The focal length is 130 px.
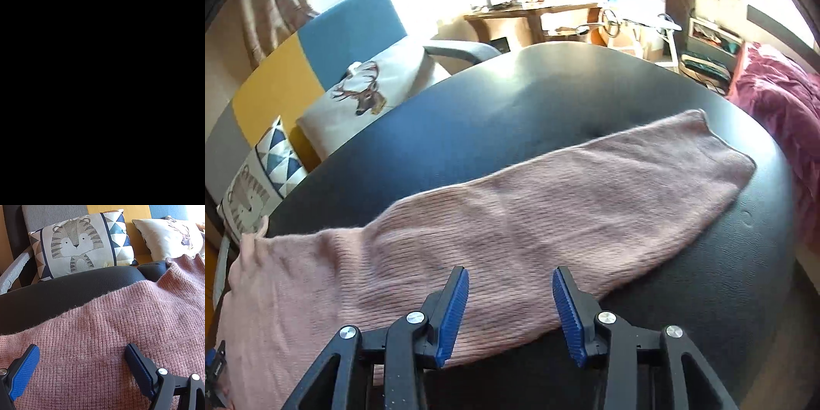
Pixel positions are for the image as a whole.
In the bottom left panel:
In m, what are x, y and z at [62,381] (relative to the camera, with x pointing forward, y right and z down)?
(0.093, -0.032, 0.063)

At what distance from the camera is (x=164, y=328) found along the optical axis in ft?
0.377

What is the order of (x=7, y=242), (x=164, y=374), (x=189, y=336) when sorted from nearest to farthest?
(x=164, y=374) → (x=189, y=336) → (x=7, y=242)

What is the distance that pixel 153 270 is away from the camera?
0.220 metres

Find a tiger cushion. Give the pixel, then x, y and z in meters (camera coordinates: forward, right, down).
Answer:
[78,244], at (0.522, -0.100, -0.282)

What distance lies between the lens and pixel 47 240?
19.89 inches

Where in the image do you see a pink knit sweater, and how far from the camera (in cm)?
(137, 330), 11.7 cm

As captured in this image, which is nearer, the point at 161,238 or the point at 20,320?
the point at 20,320

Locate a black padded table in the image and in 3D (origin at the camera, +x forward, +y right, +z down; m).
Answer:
(21, 309), at (0.190, -0.138, 0.004)

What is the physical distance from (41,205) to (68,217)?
0.612 feet

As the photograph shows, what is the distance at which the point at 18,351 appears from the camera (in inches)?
4.46

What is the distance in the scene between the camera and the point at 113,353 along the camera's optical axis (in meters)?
0.107

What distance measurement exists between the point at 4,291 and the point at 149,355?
1.417 ft

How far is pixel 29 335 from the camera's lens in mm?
128

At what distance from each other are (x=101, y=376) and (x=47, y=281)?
20.6 centimetres

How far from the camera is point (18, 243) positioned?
0.598 m

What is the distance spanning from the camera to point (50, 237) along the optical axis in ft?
1.652

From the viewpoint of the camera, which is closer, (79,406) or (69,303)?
(79,406)

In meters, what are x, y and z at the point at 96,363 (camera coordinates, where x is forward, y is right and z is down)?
(0.102, -0.004, 0.048)

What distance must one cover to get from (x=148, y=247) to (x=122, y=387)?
0.654 m

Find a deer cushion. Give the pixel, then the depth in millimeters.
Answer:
(171,236), 517 millimeters
